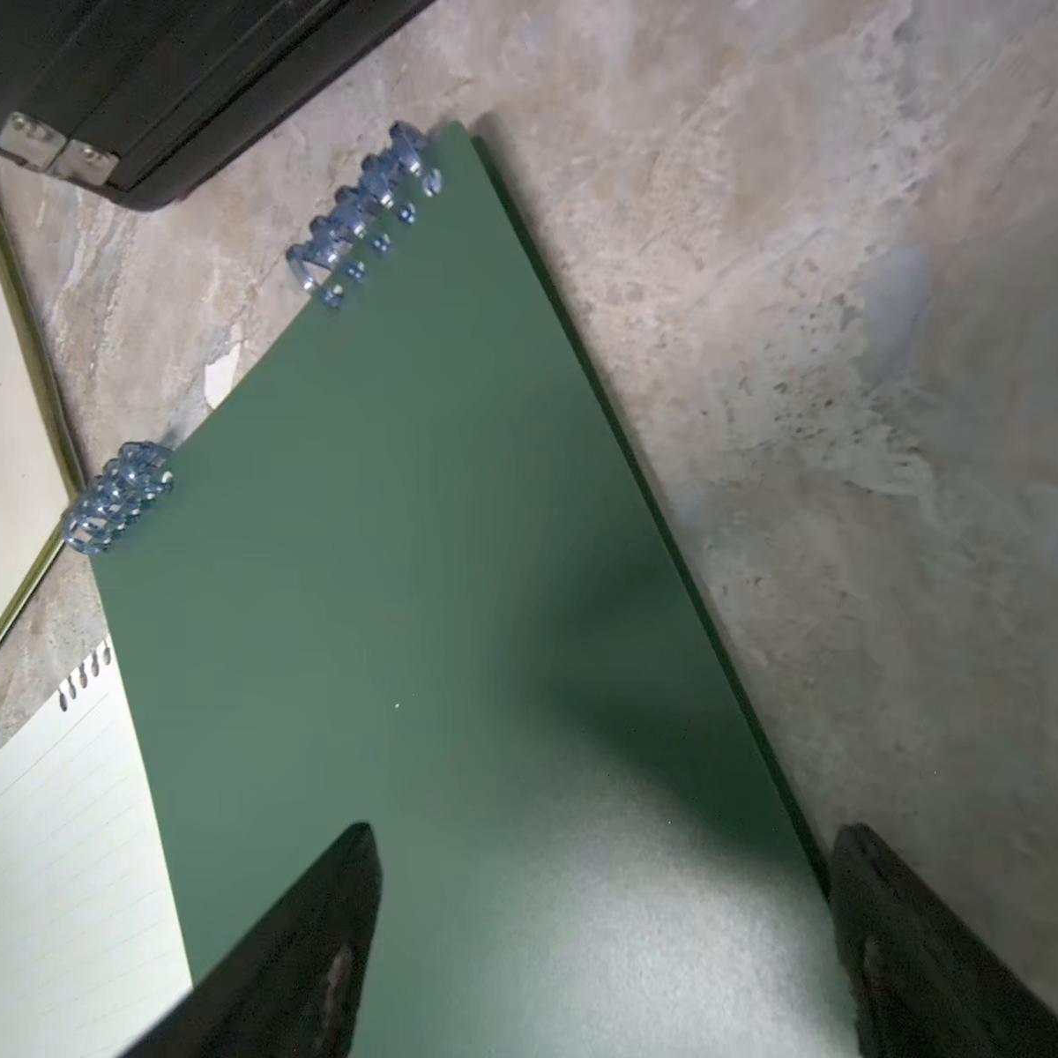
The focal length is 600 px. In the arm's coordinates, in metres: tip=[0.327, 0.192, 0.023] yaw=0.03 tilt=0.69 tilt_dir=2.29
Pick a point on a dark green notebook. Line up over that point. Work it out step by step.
Dark green notebook: at (407, 626)
Going straight down, the gripper lands at: (649, 813)
Gap right in the image ≈ -0.062 m
Gap up in the image ≈ 0.030 m
Image right, in the arm's axes = (cos(yaw), sin(yaw)) = (cos(0.03), sin(0.03)) = (1.000, 0.030)
Image up, in the arm's axes = (-sin(yaw), cos(yaw)) = (-0.030, 1.000)
Move = gap right * image right + gap up * image up = -0.062 * (1.000, 0.030) + 0.030 * (-0.030, 1.000) = (-0.063, 0.028) m
Target = tip + move = (0.327, 0.192) + (-0.063, 0.028) = (0.264, 0.220) m
Length of the move = sqrt((-0.063)^2 + 0.028^2) = 0.069 m
Already lined up (within 0.02 m)? 0.069 >= 0.02, so no
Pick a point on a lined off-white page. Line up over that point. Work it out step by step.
Lined off-white page: at (72, 957)
Going straight down, the gripper lands at: (649, 813)
Gap right in the image ≈ -0.222 m
Gap up in the image ≈ -0.088 m
Image right, in the arm's axes = (cos(yaw), sin(yaw)) = (cos(0.03), sin(0.03)) = (1.000, 0.030)
Image up, in the arm's axes = (-sin(yaw), cos(yaw)) = (-0.030, 1.000)
Move = gap right * image right + gap up * image up = -0.222 * (1.000, 0.030) + (-0.088) * (-0.030, 1.000) = (-0.219, -0.095) m
Target = tip + move = (0.327, 0.192) + (-0.219, -0.095) = (0.108, 0.097) m
Length of the move = sqrt((-0.219)^2 + (-0.095)^2) = 0.239 m
Already lined up (within 0.02 m)? 0.239 >= 0.02, so no
